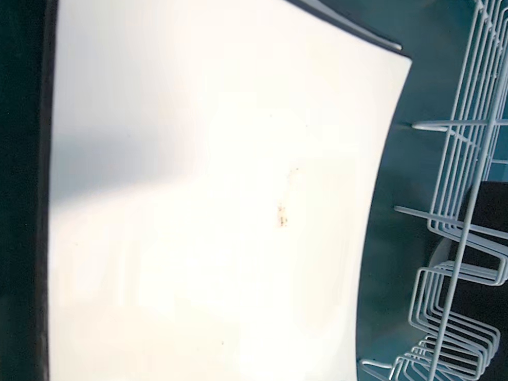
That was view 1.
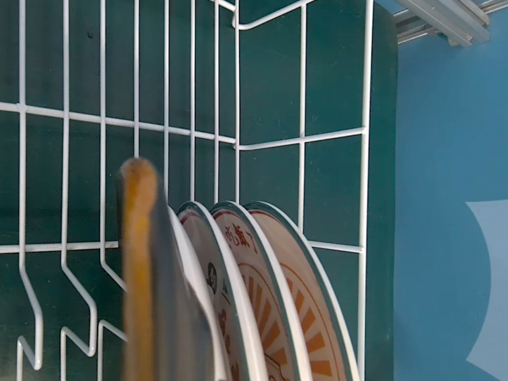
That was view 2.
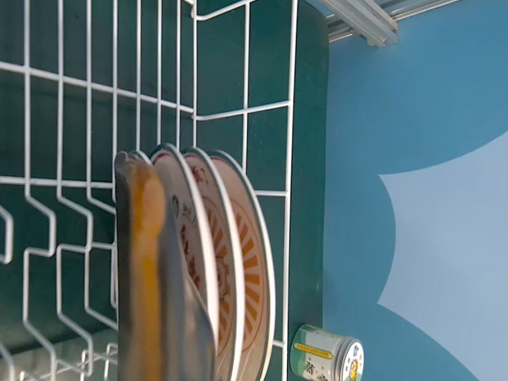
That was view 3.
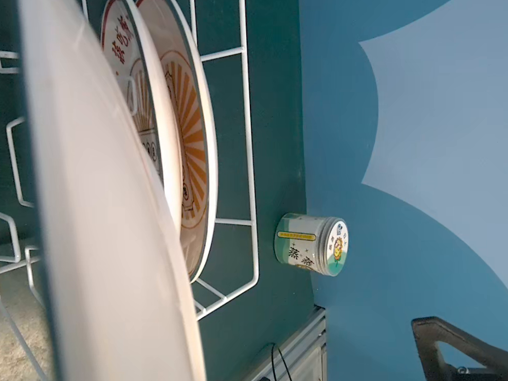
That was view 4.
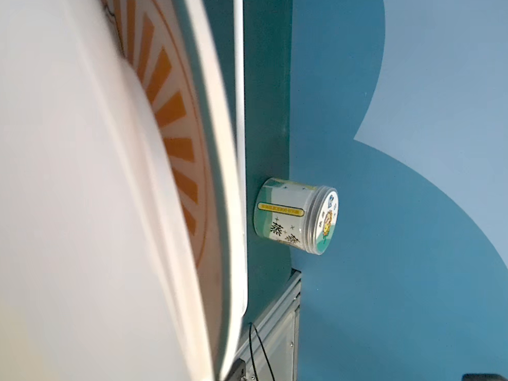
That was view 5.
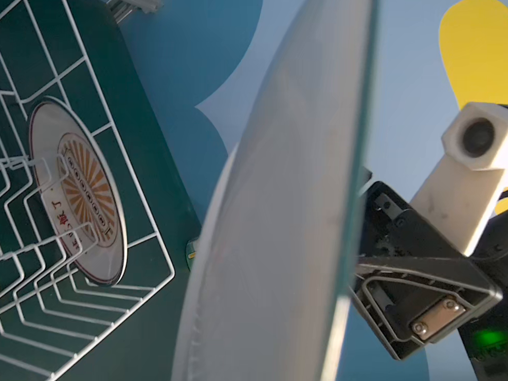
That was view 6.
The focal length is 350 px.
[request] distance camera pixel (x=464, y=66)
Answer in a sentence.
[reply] Pixel (x=464, y=66) is at a depth of 65.1 centimeters.
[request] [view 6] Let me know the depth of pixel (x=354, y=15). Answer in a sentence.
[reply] Relative to the camera, pixel (x=354, y=15) sits at a depth of 7.3 centimeters.
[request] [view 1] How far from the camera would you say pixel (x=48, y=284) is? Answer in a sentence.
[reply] The scene depth at pixel (x=48, y=284) is 10.3 centimeters.
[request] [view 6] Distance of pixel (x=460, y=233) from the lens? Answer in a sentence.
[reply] The depth of pixel (x=460, y=233) is 25.6 centimeters.
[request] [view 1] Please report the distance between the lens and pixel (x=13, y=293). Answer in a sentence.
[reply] The camera's distance to pixel (x=13, y=293) comes out to 10.1 centimeters.
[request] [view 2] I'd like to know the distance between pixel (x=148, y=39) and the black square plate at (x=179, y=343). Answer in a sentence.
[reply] Taking depth into account, pixel (x=148, y=39) and the black square plate at (x=179, y=343) are 23.2 centimeters apart.
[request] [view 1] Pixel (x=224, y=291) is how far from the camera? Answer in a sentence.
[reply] Relative to the camera, pixel (x=224, y=291) sits at a depth of 16.7 centimeters.
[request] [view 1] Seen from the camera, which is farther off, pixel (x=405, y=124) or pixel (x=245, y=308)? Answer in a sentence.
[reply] As for pixel (x=405, y=124) and pixel (x=245, y=308), the farther away is pixel (x=405, y=124).
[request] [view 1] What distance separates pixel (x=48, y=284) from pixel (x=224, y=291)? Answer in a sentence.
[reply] The direct distance between pixel (x=48, y=284) and pixel (x=224, y=291) works out to 8.5 centimeters.
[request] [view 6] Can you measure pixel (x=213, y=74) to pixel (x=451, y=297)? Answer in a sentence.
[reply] The distance separating pixel (x=213, y=74) and pixel (x=451, y=297) is roughly 63.4 centimeters.
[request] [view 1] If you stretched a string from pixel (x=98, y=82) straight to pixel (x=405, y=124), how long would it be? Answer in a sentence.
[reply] Measured in 3D, the distance from pixel (x=98, y=82) to pixel (x=405, y=124) is 29.6 centimeters.
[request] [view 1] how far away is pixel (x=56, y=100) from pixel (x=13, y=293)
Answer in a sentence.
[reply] The distance from pixel (x=13, y=293) to pixel (x=56, y=100) is 6.2 centimeters.
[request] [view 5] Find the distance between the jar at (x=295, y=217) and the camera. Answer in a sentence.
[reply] The estimated depth of the jar at (x=295, y=217) from the camera is 46.1 centimeters.
